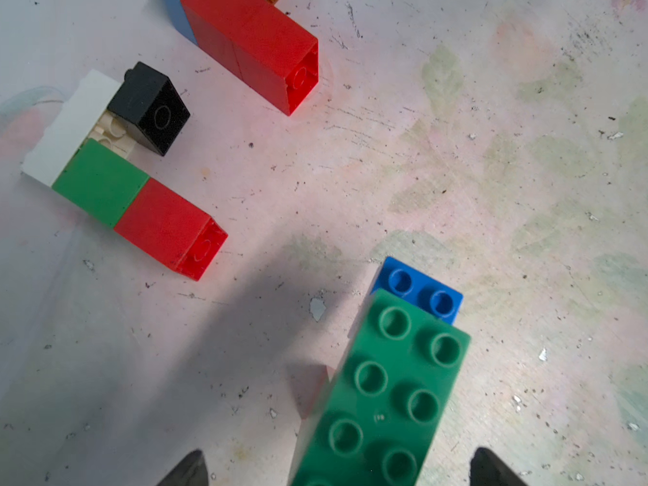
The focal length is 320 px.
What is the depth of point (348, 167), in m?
0.202
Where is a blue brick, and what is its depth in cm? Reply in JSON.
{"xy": [398, 278], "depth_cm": 10.9}
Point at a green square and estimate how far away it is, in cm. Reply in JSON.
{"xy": [99, 182], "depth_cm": 16.2}
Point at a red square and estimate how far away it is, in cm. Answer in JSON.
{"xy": [163, 224], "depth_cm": 16.1}
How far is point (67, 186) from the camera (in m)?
0.161
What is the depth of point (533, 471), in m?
0.181
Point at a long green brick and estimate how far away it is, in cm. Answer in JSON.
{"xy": [372, 423], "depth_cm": 8.9}
